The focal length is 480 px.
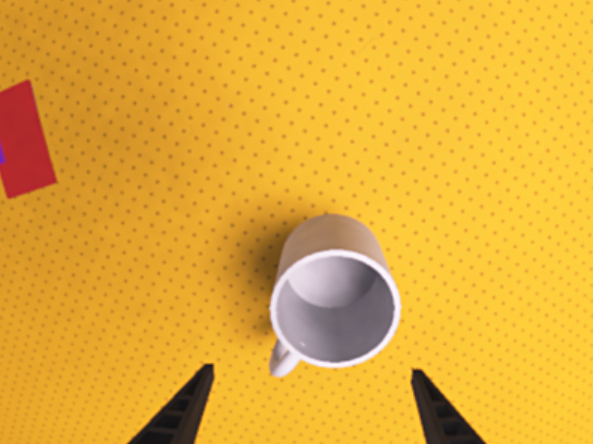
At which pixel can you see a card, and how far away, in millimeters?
(18, 139), 337 millimeters

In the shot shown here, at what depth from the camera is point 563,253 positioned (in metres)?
0.341

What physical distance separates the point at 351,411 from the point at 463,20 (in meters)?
0.320

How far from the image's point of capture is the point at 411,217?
0.340 meters

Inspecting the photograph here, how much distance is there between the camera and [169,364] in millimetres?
381

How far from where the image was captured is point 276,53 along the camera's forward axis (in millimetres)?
315

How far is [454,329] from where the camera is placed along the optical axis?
361mm

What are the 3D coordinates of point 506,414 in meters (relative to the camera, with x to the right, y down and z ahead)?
(0.188, 0.173, 0.382)

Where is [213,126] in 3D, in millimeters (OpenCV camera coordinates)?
(-58, -67, 330)

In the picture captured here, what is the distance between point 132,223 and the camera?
351mm

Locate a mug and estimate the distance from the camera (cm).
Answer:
[331, 296], 35.4 cm

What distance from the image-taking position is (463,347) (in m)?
0.365

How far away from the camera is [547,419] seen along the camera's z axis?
1.255 ft
